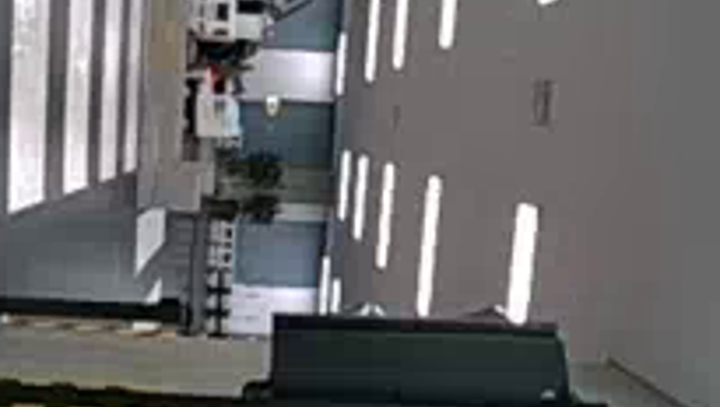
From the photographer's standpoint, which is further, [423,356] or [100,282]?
[100,282]

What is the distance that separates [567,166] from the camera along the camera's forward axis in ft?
13.835

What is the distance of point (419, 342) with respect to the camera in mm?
1876

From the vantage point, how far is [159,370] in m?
2.732

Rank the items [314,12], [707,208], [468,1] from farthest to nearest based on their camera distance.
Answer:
[314,12]
[468,1]
[707,208]

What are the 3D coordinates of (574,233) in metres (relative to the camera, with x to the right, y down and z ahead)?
(1.059, 0.153, 4.038)

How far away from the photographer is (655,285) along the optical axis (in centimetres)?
323.4

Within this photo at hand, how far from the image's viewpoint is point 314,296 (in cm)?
1135.1

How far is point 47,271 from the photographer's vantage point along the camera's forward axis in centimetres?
386.4

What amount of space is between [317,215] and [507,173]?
6.336 metres

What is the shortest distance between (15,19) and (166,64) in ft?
14.208

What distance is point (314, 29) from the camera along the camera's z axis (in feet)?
36.609

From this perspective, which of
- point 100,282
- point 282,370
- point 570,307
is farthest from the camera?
point 100,282

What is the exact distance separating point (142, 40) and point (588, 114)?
12.565 ft

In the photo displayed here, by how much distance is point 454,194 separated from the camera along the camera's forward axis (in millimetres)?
6205

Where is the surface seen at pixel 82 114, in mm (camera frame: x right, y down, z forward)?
(-1667, -540, 4384)

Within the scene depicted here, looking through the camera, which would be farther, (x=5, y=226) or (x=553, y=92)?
(x=553, y=92)

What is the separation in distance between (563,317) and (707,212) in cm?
125.5

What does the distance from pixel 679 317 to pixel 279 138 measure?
861.2cm

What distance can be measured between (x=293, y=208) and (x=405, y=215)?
3.876 metres

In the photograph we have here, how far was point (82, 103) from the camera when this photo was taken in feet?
14.325

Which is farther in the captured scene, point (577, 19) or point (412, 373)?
point (577, 19)

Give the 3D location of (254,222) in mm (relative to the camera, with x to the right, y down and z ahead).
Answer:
(-1579, 287, 11122)
